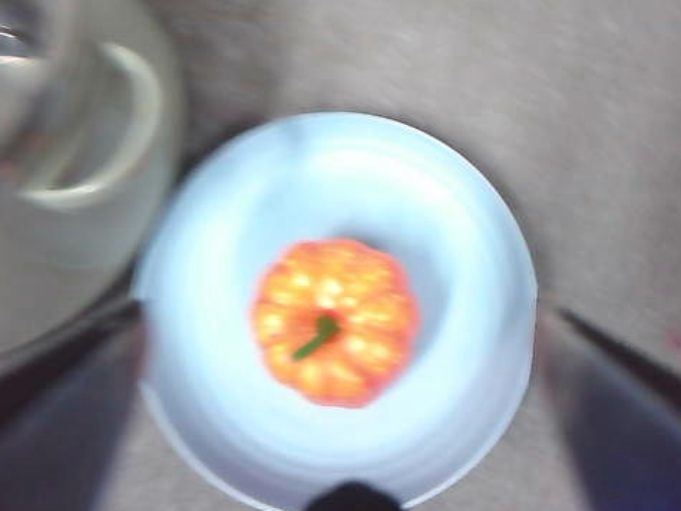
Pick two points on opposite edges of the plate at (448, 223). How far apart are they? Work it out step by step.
True size ≈ 18.6 cm
Edges: (318, 114), (352, 479)
Size in the image = √((352 − 318)² + (479 − 114)²) = 367 px
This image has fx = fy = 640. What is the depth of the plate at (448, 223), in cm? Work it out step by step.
Depth = focal length × true size ÷ size in the image = 640 × 18.6 ÷ 367 = 32.4 cm
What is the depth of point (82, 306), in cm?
33.3
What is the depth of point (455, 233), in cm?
34.2
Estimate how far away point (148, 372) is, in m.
0.32
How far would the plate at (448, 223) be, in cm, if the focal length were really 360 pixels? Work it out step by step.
Depth = focal length × true size ÷ size in the image = 360 × 18.6 ÷ 367 = 18.2 cm
